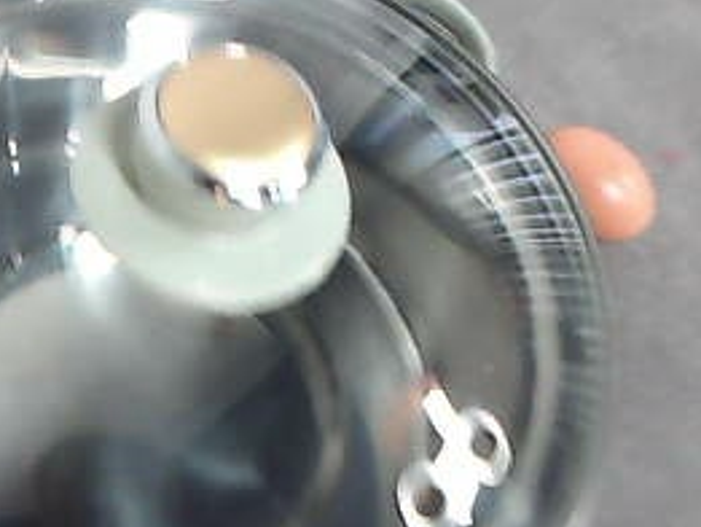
how far away is the point at (x=635, y=447) from the camera in this shot
Roughly is fine.
505 mm

what is distance of the point at (x=559, y=173) to the camera
Roughly is fine.
377 mm

What's the depth to the point at (x=25, y=313)? Roughly is fine.
439 mm

Can you see whether the point at (x=245, y=116) or the point at (x=637, y=168) is farther from the camera?
the point at (x=637, y=168)

Would you say the point at (x=694, y=364) sits under 1000 mm away from the camera? (Y/N)
Y

What's the distance to the point at (x=672, y=463) from the camera position? Roughly is fine.
506 mm

How far is the point at (x=245, y=116) to the point at (x=694, y=364)? Roughly is fine.
313 mm

